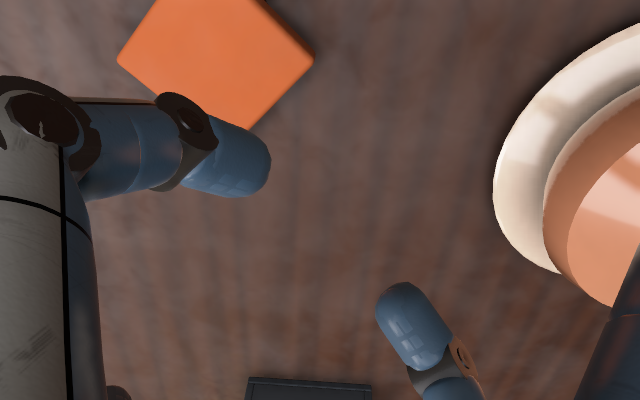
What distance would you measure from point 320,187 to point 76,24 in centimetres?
19.6

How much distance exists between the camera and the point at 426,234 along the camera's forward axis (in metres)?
0.358

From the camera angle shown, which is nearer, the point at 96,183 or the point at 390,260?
the point at 96,183

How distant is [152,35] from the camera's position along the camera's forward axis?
0.260 m

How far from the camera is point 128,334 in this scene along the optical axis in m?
0.453

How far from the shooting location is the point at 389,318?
13.5 centimetres

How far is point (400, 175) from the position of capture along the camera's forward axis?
0.328 meters

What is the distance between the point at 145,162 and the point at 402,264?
1.053 ft

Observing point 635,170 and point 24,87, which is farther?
point 635,170

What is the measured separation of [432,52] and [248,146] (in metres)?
0.208

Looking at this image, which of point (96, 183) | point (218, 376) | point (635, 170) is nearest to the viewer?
point (96, 183)

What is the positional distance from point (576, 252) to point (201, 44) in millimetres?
258

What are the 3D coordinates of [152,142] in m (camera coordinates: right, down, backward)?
(-0.031, -0.011, -0.081)

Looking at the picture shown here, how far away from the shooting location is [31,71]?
0.297 m

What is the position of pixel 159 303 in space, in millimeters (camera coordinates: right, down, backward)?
(-156, 101, -423)

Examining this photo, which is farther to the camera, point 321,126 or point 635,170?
point 321,126

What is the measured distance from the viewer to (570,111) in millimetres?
274

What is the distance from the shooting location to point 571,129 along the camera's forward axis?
0.921 ft

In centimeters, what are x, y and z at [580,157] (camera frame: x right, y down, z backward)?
(14.7, -2.4, -24.7)

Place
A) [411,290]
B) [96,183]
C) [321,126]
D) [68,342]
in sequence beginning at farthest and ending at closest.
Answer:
[321,126] > [411,290] > [96,183] > [68,342]

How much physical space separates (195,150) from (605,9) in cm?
27.5

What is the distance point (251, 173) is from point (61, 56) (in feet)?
0.839

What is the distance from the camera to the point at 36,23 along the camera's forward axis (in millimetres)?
279
